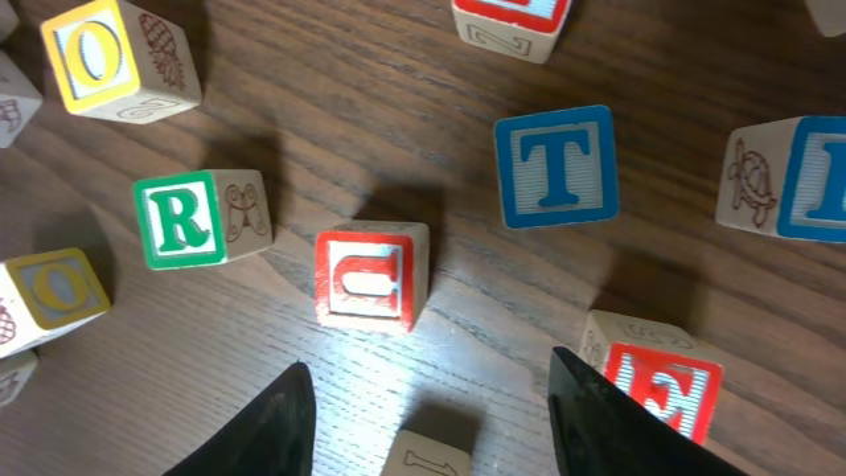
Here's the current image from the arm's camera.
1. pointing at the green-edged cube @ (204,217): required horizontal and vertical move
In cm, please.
left 7 cm, then up 2 cm
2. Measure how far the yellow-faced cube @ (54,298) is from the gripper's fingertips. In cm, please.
about 15 cm
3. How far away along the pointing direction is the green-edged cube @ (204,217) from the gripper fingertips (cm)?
about 5 cm
